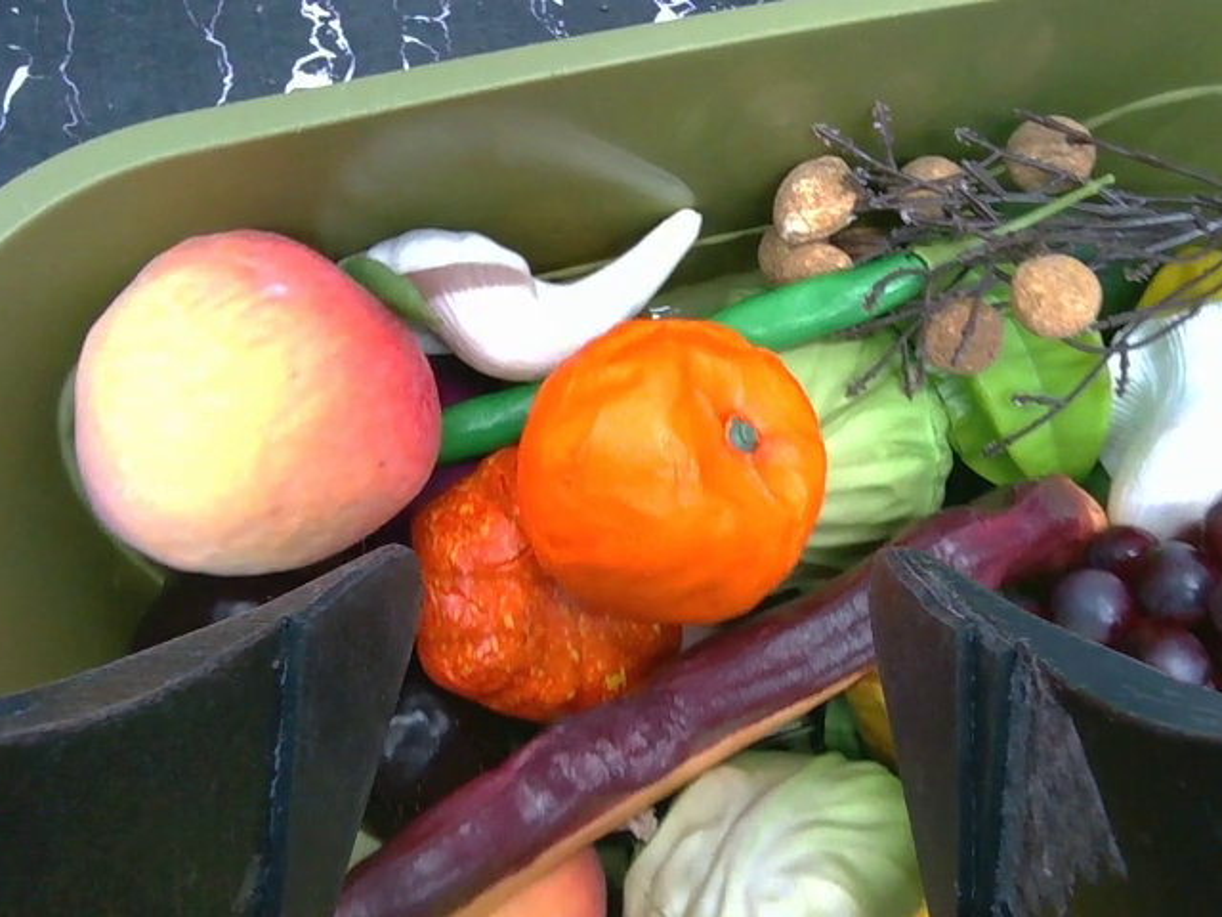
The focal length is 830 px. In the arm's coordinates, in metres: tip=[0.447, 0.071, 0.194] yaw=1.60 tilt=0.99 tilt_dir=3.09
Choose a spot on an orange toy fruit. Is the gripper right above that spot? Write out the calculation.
Orange toy fruit: pixel (673, 459)
Spot straight below the gripper: (632, 561)
Offset right in the picture ~ 0.007 m
Offset up in the picture ~ 0.021 m
Picture right, in the arm's axes = (cos(yaw), sin(yaw)) = (cos(1.60), sin(1.60)) = (-0.029, 1.000)
Picture up, in the arm's axes = (-sin(yaw), cos(yaw)) = (-1.000, -0.029)
Move = offset right * picture right + offset up * picture up = 0.007 * (-0.029, 1.000) + 0.021 * (-1.000, -0.029) = (-0.021, 0.006) m
Target = tip + move = (0.447, 0.071) + (-0.021, 0.006) = (0.426, 0.077) m
Distance to move = sqrt((-0.021)**2 + 0.006**2) = 0.022 m
Lined up (within 0.02 m)? 0.022 >= 0.02, so no
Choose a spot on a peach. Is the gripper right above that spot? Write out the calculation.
Peach: pixel (256, 402)
Spot straight below the gripper: (632, 561)
Offset right in the picture ~ -0.071 m
Offset up in the picture ~ 0.030 m
Picture right, in the arm's axes = (cos(yaw), sin(yaw)) = (cos(1.60), sin(1.60)) = (-0.029, 1.000)
Picture up, in the arm's axes = (-sin(yaw), cos(yaw)) = (-1.000, -0.029)
Move = offset right * picture right + offset up * picture up = -0.071 * (-0.029, 1.000) + 0.030 * (-1.000, -0.029) = (-0.028, -0.072) m
Target = tip + move = (0.447, 0.071) + (-0.028, -0.072) = (0.419, -0.001) m
Distance to move = sqrt((-0.028)**2 + (-0.072)**2) = 0.077 m
Lined up (within 0.02 m)? 0.077 >= 0.02, so no
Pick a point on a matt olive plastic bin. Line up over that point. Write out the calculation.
Matt olive plastic bin: pixel (543, 144)
Spot straight below the gripper: (632, 561)
Offset right in the picture ~ -0.020 m
Offset up in the picture ~ 0.094 m
Picture right, in the arm's axes = (cos(yaw), sin(yaw)) = (cos(1.60), sin(1.60)) = (-0.029, 1.000)
Picture up, in the arm's axes = (-sin(yaw), cos(yaw)) = (-1.000, -0.029)
Move = offset right * picture right + offset up * picture up = -0.020 * (-0.029, 1.000) + 0.094 * (-1.000, -0.029) = (-0.093, -0.023) m
Target = tip + move = (0.447, 0.071) + (-0.093, -0.023) = (0.354, 0.048) m
Distance to move = sqrt((-0.093)**2 + (-0.023)**2) = 0.096 m
Already lined up (within 0.02 m)? 0.096 >= 0.02, so no
